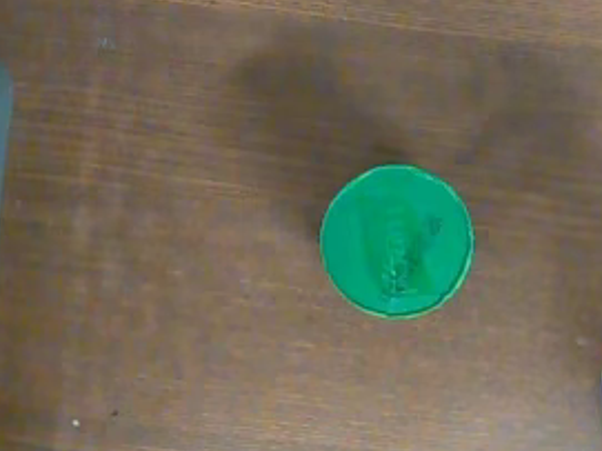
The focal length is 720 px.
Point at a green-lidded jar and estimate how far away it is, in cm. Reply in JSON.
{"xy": [398, 232], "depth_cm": 31.0}
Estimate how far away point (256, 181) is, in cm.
39.7
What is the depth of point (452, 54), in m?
0.40
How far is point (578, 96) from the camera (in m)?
0.39
